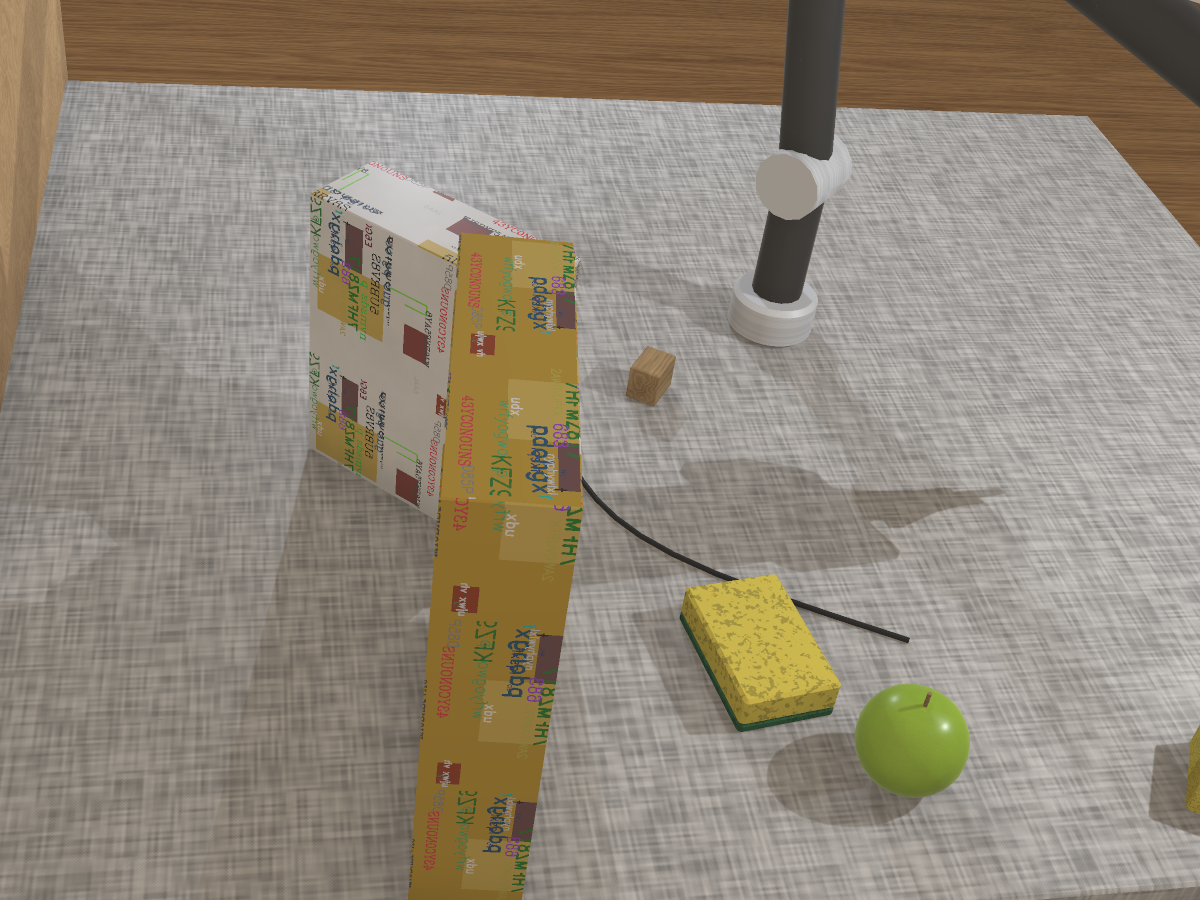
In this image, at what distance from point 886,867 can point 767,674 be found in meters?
0.129

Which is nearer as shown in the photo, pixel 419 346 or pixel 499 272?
pixel 499 272

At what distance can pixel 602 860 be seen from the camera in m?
0.820

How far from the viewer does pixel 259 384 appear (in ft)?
3.601

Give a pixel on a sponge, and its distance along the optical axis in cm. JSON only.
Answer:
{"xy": [758, 652], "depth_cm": 91.5}

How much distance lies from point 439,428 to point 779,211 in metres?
0.340

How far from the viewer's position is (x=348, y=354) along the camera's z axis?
97.8 cm

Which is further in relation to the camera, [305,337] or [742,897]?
[305,337]

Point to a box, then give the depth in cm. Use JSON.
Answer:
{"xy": [498, 565], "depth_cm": 63.2}

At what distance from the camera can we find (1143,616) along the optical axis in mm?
1024

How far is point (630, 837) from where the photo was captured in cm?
83.3

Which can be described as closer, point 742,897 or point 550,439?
point 550,439

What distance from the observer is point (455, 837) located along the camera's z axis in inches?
29.40

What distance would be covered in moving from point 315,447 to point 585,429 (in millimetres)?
193

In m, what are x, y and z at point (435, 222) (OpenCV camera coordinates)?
(-0.098, -0.136, 0.916)

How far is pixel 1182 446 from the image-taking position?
3.872 feet

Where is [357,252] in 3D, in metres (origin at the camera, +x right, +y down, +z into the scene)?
(-0.147, -0.119, 0.926)

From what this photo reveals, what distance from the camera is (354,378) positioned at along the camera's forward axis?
0.986 metres

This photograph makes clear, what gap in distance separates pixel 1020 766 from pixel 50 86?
957 millimetres
